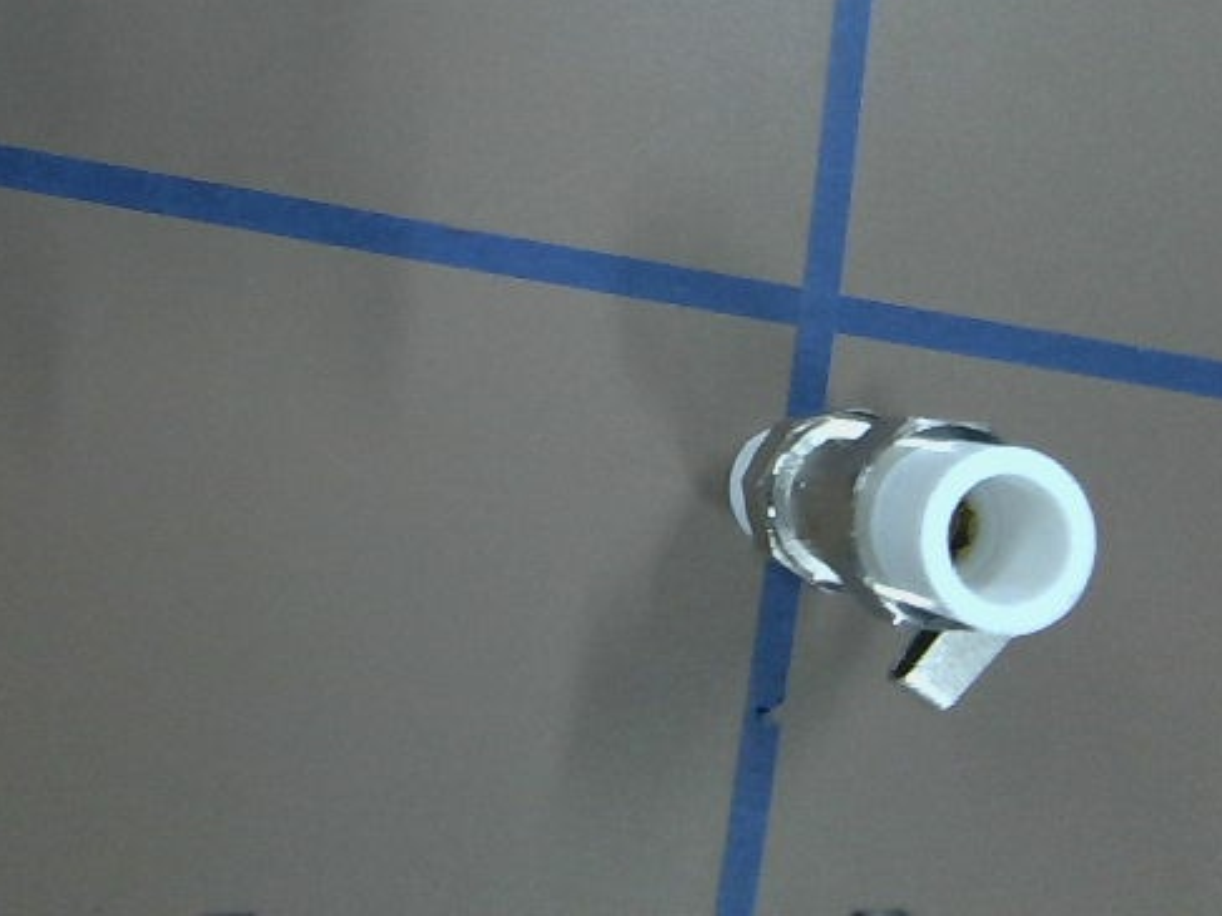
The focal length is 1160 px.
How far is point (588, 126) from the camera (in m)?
0.297
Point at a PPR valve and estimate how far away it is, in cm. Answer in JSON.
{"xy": [934, 520], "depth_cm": 20.7}
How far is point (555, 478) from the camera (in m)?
0.292
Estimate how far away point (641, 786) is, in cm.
29.0
